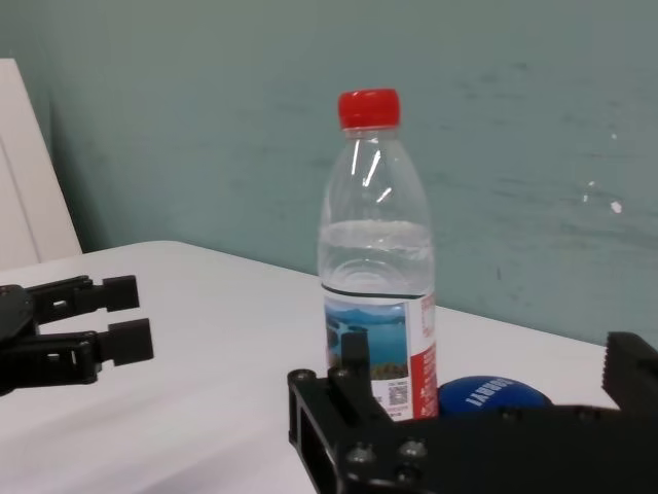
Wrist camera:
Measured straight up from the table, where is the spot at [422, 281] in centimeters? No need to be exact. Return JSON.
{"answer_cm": 13}
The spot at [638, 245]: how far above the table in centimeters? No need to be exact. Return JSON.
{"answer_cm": 10}
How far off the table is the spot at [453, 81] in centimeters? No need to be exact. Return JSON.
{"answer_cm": 23}
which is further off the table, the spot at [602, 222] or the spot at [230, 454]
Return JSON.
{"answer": "spot at [602, 222]"}
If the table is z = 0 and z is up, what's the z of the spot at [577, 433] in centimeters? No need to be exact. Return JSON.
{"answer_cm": 17}
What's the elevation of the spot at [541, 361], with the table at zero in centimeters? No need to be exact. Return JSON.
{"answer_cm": 0}
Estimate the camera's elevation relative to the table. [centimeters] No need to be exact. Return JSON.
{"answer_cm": 23}
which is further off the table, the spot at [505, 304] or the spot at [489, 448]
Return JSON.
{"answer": "spot at [489, 448]"}
